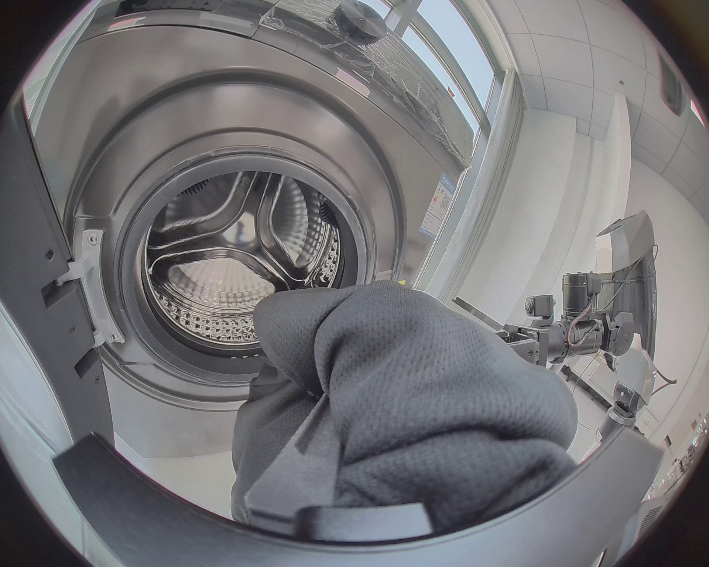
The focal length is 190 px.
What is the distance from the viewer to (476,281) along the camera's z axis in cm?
204.0

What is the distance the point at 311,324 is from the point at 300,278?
1.684 feet

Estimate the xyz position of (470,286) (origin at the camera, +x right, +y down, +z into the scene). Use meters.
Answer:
(1.417, 0.040, 2.107)

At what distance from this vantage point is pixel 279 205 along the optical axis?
45.1cm

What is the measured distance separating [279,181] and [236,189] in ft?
0.338

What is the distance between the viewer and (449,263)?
5.760 feet

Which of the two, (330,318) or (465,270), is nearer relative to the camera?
(330,318)

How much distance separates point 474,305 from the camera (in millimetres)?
2080

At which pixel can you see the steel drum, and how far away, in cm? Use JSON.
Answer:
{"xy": [228, 266], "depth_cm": 43.8}

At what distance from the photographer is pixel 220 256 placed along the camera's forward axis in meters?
0.415

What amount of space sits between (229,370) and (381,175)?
35.5 centimetres

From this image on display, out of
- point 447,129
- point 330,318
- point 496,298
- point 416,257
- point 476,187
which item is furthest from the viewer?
point 496,298

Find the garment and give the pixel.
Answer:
(421,399)

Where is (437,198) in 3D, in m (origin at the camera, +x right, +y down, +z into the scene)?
(0.144, -0.145, 0.299)

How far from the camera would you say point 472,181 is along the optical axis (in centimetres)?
156.5

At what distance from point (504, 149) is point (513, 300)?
5.290 ft

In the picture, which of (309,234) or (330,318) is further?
(309,234)

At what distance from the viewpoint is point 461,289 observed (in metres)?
2.196

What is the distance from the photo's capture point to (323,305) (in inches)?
3.91
